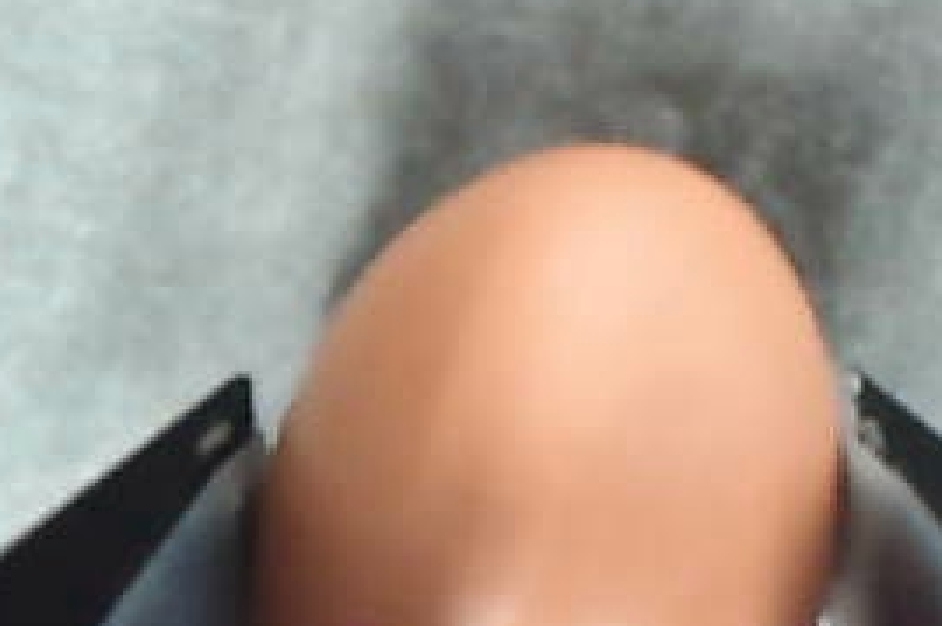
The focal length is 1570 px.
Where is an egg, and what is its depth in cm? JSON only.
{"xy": [551, 501], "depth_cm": 10.0}
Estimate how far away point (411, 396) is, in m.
0.11
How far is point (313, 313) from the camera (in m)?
0.14
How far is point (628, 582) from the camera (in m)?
0.10
